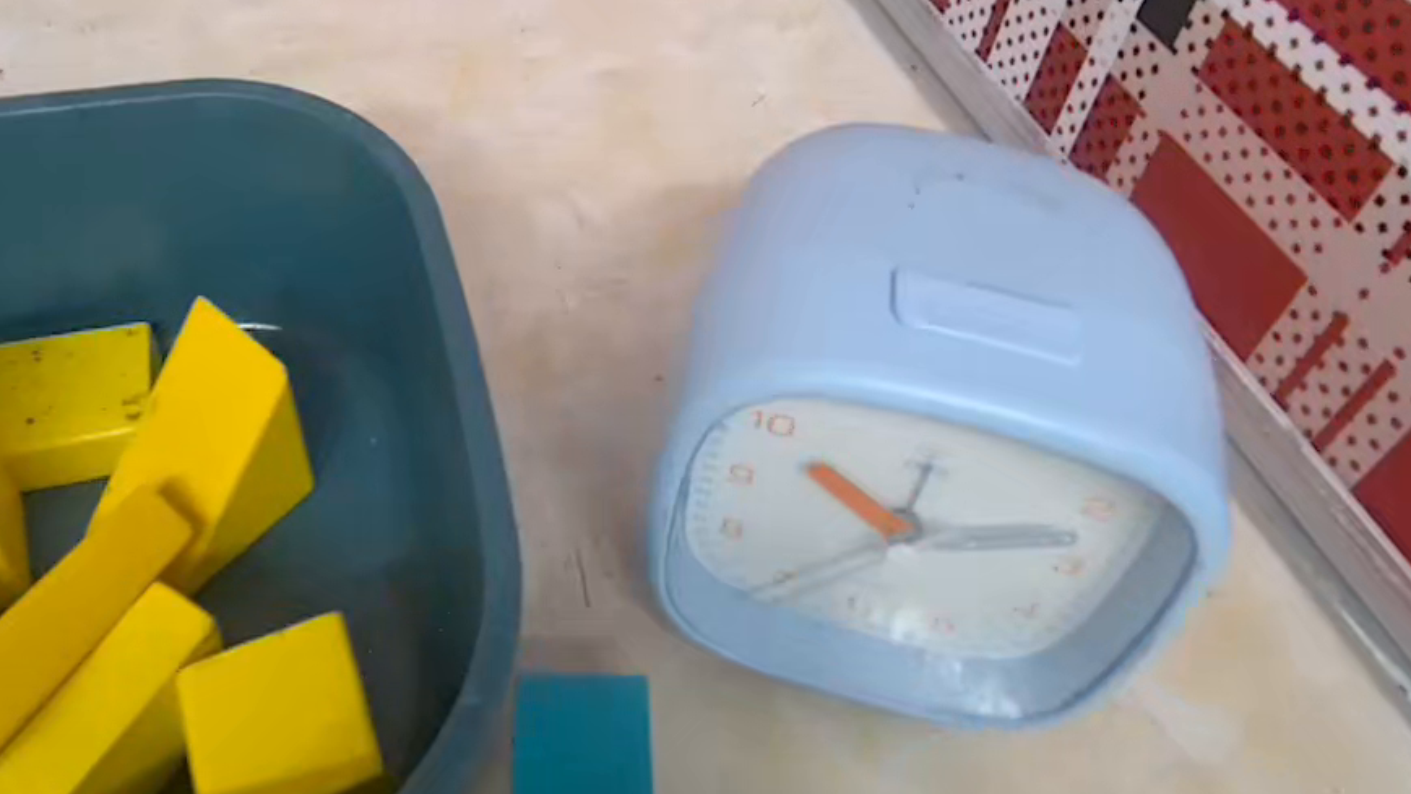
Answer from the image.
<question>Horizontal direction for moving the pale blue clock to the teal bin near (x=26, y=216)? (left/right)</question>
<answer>Left</answer>
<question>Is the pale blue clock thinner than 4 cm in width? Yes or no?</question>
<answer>No</answer>
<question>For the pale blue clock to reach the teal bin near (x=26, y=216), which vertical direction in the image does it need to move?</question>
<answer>Up</answer>
